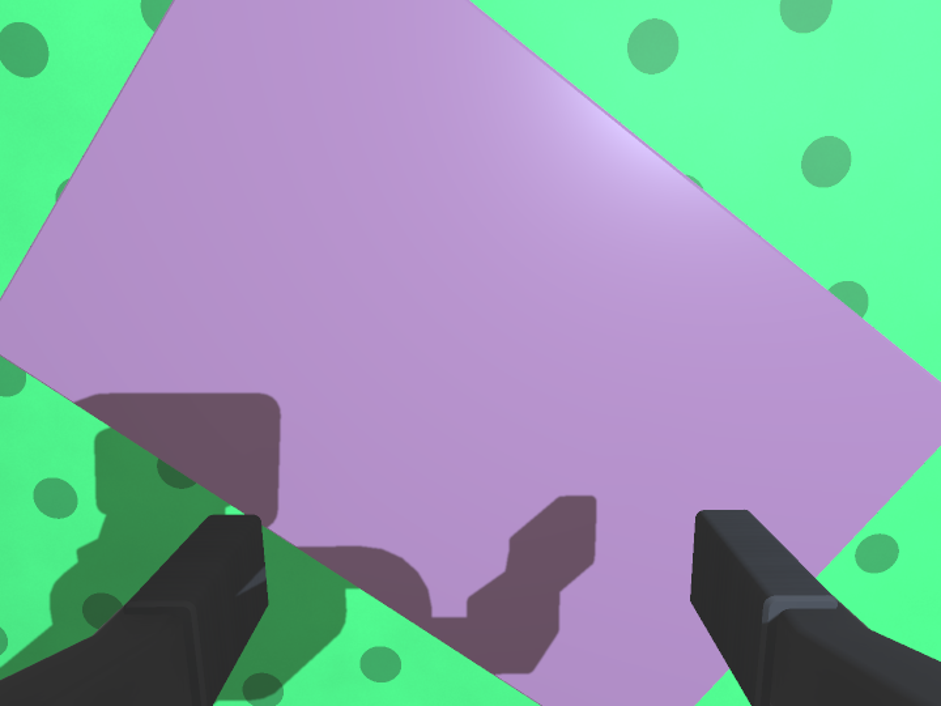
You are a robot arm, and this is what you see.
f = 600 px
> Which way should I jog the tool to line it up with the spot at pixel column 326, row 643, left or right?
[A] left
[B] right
A
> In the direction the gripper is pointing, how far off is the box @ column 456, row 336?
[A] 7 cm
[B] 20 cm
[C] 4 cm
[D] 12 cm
C
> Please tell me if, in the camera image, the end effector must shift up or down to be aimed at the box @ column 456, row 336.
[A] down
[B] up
B
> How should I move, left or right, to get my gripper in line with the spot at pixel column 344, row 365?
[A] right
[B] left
B
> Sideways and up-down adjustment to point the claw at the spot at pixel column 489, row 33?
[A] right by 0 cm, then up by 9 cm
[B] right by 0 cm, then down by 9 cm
A
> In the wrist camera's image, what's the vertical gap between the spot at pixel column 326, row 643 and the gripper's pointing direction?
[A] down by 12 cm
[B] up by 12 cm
A
